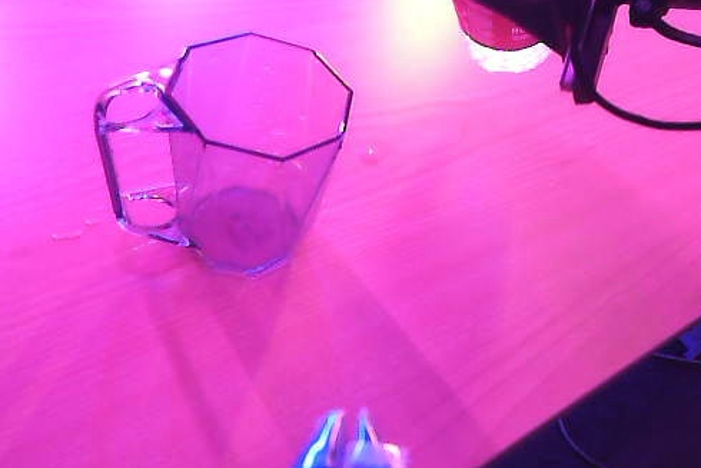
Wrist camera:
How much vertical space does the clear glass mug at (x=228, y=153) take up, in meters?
0.105 m

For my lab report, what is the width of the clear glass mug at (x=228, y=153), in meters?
0.100 m

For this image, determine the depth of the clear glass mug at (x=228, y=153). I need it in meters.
0.265 m

